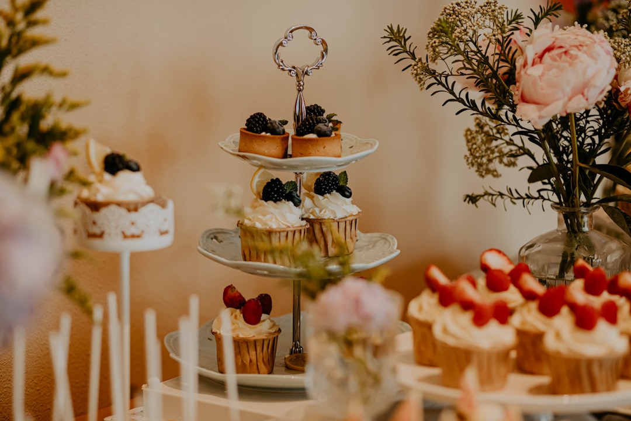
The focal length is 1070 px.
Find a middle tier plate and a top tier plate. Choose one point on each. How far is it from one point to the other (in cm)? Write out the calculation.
Middle tier plate: at (231, 254), depth ≈ 112.3 cm
Top tier plate: at (306, 162), depth ≈ 104.9 cm
Difference in the image plane ≈ 12.2 cm
Depth difference = 112.3 - 104.9 = 7.4 cm
Total distance = sqrt(difference in the image plane^2 + depth difference^2) = sqrt(12.2^2 + 7.4^2) = 14.3 cm
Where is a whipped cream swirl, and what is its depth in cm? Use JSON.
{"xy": [471, 332], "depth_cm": 91.7}
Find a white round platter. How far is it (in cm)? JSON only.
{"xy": [253, 380], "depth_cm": 107.0}
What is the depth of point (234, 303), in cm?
111.8
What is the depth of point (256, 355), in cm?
109.9
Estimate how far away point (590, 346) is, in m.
0.905
